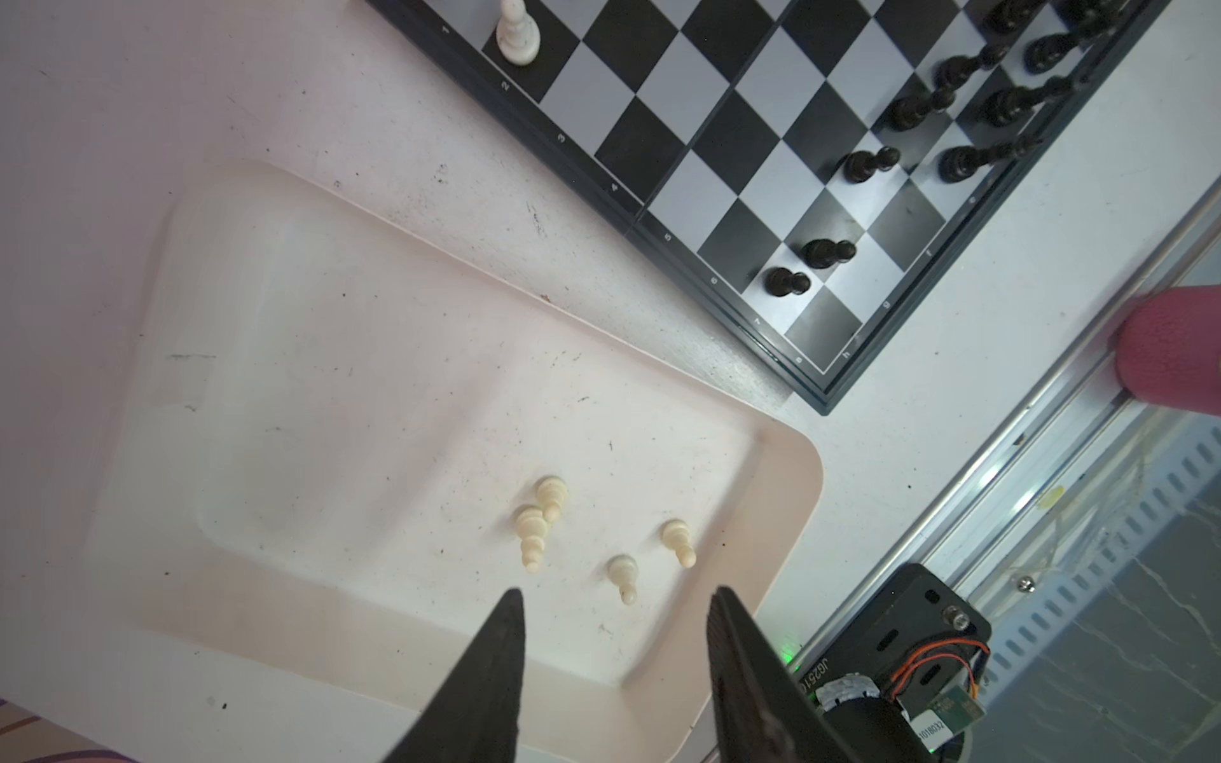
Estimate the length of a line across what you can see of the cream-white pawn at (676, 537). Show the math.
Actual span ≈ 2.3 cm
Opposite edges: (672, 520), (683, 566)
Span in the image = sqrt((683 - 672)^2 + (566 - 520)^2) = 47 px
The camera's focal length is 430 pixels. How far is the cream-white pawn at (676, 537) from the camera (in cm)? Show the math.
Distance from the camera = focal length * actual span / span in the image = 430 * 2.3 / 47 = 21.0 cm
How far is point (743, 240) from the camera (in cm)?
18.5
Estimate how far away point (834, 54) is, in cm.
17.3
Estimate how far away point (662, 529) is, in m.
0.230
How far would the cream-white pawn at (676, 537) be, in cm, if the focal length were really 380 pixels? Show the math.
Distance from the camera = focal length * actual span / span in the image = 380 * 2.3 / 47 = 18.6 cm
